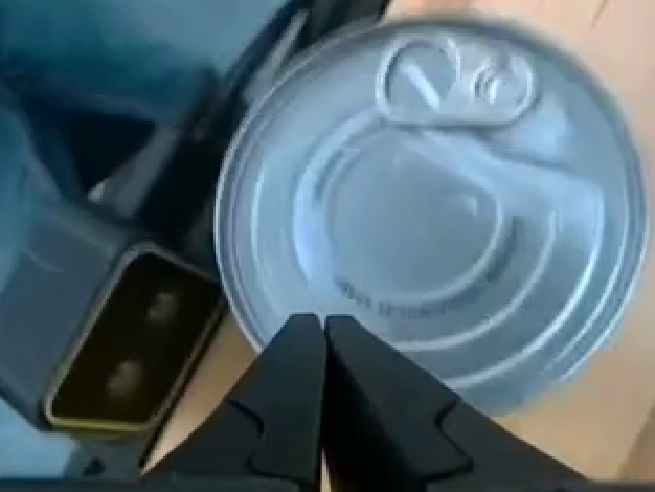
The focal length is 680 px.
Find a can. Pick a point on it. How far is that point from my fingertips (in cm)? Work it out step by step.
Where the fingertips would meet: at (322, 343), depth ≈ 10.9 cm
Can: at (434, 212), depth ≈ 12.5 cm
Ahead = object depth - fingertip depth = 12.5 - 10.9 = 1.6 cm
Right of the fingertips ≈ 2.2 cm
Down from the fingertips ≈ -2.1 cm
Total distance = sqrt(ahead^2 + right^2 + down^2) = sqrt(1.6^2 + 2.2^2 + (-2.1)^2) = 3.4 cm
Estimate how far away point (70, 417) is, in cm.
14.5
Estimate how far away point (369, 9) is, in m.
0.19
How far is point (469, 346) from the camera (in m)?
0.12
